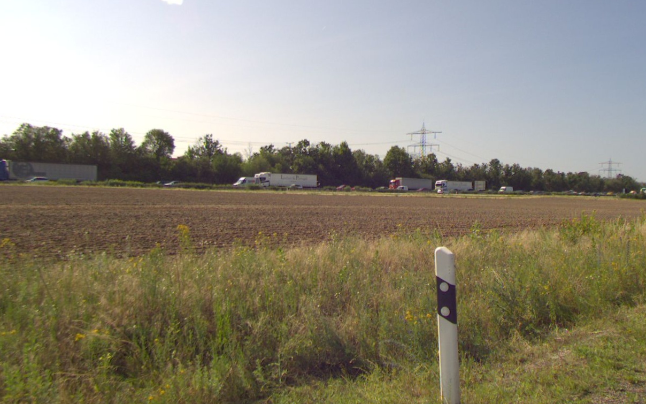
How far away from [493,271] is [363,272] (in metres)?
1.97

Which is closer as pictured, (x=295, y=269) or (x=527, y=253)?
(x=295, y=269)

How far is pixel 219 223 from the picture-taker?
1471cm

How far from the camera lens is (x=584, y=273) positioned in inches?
327

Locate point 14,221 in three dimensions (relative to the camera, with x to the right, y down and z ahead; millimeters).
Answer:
(-7719, 476, 13593)

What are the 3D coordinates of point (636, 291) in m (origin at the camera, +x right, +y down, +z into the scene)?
(4.90, 1.34, 8.16)

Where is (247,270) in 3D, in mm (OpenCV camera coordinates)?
(-902, 783, 6402)

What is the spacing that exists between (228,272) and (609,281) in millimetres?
6003

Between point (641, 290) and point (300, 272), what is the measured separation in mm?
5833

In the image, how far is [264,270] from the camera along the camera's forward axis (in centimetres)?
663

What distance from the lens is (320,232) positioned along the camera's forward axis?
13437 millimetres

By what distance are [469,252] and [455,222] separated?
34.6ft

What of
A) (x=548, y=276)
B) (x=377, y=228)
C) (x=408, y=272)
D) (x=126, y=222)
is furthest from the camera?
(x=377, y=228)

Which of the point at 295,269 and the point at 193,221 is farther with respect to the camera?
the point at 193,221

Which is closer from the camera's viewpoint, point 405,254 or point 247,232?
point 405,254

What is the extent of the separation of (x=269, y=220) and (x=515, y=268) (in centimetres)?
1013

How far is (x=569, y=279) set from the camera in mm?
7558

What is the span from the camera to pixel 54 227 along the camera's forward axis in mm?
12561

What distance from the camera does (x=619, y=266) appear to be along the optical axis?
8474 mm

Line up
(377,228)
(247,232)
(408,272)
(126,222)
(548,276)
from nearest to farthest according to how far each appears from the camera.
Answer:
(408,272), (548,276), (247,232), (126,222), (377,228)

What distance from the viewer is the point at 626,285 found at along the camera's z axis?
28.1ft

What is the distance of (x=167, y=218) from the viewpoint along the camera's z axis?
16.0 meters

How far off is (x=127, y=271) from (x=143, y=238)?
5957 mm
